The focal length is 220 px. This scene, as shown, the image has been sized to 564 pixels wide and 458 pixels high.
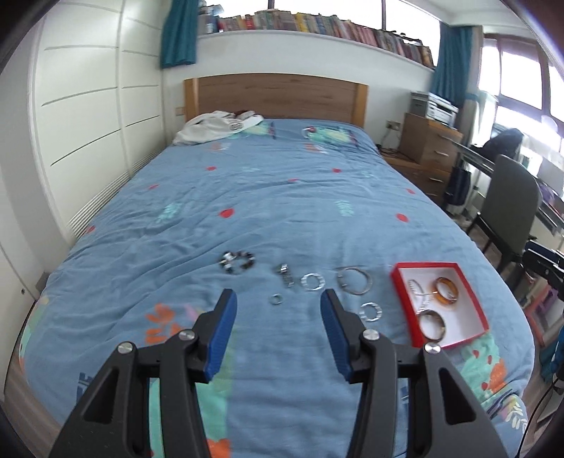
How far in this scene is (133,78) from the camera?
95.3 cm

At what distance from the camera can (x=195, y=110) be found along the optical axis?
1.53 metres

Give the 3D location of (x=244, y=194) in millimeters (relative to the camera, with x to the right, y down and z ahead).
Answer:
(-109, -134, 665)

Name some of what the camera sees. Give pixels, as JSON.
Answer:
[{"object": "red box", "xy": [465, 306]}]

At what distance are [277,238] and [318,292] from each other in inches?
6.61

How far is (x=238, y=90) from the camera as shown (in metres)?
1.46

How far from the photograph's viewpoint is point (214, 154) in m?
1.02

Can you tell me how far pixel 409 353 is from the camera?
0.07m

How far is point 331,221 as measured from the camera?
574mm

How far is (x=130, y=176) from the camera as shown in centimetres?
122.6

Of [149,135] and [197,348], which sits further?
[149,135]

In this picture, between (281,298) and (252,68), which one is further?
(252,68)

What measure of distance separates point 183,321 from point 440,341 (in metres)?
0.48

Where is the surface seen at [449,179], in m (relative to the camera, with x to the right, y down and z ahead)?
(1.485, -0.505, 1.406)

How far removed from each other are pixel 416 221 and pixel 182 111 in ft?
6.46

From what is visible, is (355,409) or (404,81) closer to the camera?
(355,409)

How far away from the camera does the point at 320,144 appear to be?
125.1cm

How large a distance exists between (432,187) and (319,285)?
192.3cm
